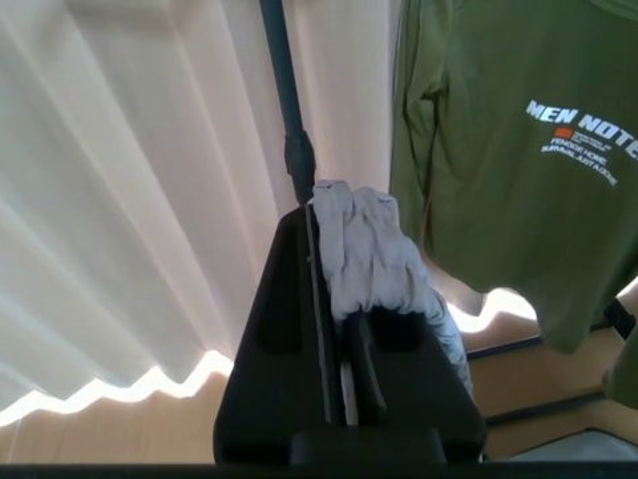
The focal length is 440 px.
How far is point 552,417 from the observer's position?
104.3 centimetres

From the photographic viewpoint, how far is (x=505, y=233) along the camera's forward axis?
62.2 cm

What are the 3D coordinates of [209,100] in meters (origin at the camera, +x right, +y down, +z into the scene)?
(-0.144, -0.182, 0.554)

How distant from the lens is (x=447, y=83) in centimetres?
51.0

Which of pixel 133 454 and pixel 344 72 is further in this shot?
pixel 133 454

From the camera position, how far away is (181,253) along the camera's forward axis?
0.767 meters

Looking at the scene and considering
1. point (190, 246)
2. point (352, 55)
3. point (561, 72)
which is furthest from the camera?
point (190, 246)

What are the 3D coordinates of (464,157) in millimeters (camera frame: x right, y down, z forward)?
(190, -108, 582)

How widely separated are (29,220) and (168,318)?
370 millimetres

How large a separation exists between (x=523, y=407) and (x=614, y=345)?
0.294 metres

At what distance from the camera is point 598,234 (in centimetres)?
53.5

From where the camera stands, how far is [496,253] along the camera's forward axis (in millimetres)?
669

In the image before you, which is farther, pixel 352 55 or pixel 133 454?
pixel 133 454

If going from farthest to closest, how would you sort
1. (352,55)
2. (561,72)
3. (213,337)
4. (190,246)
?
1. (213,337)
2. (190,246)
3. (352,55)
4. (561,72)

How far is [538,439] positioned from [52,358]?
3.765ft

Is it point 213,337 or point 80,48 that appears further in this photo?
point 213,337

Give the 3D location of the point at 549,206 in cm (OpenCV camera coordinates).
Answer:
(28.2, -4.0, 54.9)

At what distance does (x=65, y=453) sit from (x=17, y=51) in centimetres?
106.4

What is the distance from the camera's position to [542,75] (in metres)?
0.436

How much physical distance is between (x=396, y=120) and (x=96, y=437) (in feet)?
3.656

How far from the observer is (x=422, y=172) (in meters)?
0.690

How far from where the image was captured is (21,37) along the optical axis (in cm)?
45.8

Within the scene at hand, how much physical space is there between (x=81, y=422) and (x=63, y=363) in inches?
9.92
